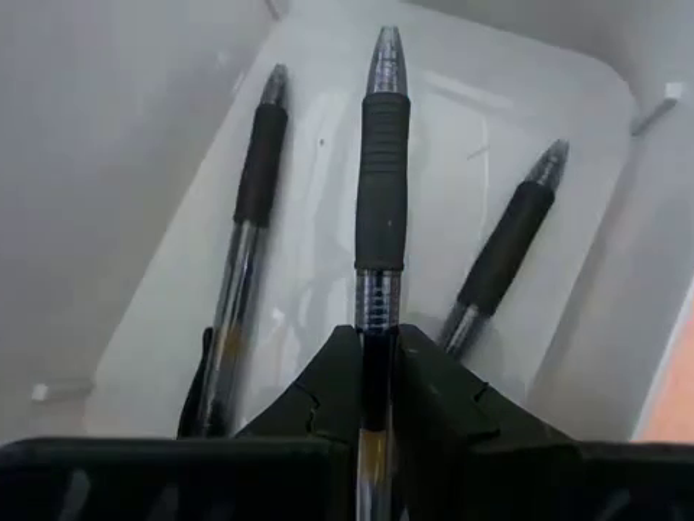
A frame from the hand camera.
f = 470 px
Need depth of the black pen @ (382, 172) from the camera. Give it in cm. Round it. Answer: ~9 cm
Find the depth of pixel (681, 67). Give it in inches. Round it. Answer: ~5 in
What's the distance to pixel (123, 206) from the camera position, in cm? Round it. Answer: ~14 cm
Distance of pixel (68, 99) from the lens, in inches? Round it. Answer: ~4 in
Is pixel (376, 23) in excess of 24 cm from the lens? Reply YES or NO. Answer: NO
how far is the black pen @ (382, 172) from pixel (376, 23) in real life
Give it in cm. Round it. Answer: ~9 cm
